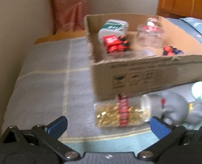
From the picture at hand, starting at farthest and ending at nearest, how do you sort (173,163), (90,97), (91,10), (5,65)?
(91,10), (5,65), (90,97), (173,163)

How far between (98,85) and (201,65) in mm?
204

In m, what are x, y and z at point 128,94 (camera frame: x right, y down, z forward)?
(0.046, 0.022, 0.213)

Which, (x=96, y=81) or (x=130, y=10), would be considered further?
(x=130, y=10)

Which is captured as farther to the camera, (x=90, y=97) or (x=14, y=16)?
(x=14, y=16)

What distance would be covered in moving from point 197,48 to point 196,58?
3.26 inches

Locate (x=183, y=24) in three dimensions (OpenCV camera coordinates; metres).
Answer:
(0.707, -0.509, 0.852)

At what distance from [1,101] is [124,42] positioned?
327 mm

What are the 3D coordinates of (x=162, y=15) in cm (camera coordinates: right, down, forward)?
(55.4, -62.4, 95.5)

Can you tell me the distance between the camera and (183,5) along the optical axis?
854mm

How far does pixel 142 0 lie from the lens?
1004 mm

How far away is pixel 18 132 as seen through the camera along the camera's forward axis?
0.246ft

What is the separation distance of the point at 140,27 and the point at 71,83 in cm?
22.4

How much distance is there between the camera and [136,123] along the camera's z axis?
15.6 cm

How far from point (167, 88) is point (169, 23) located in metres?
0.23

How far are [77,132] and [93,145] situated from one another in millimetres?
31

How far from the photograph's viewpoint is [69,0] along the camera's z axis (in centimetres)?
69.8

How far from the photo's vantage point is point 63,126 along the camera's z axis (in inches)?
4.86

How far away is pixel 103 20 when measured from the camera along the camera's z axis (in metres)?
0.34

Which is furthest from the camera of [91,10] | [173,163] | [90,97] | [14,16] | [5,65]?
[91,10]

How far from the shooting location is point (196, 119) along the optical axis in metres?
0.15

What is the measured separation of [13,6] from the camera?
0.945ft

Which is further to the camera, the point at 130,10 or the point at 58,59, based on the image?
the point at 130,10
